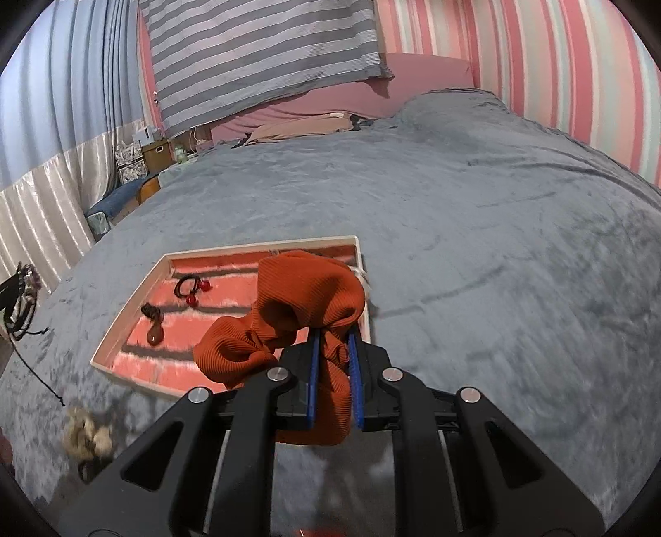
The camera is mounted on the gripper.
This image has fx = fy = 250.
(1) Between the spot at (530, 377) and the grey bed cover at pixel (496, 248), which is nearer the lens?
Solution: The closer one is the spot at (530, 377).
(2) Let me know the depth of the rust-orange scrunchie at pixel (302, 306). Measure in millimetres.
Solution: Roughly 101 millimetres from the viewpoint.
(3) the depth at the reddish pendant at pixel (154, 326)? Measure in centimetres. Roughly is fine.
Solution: About 28 centimetres.
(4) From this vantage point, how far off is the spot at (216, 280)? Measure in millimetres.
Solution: 359 millimetres, roughly.
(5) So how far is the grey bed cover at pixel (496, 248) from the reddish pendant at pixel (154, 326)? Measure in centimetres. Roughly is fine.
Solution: Somewhere around 50 centimetres.
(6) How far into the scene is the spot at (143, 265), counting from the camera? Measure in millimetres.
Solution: The camera is 427 millimetres from the spot at (143, 265).
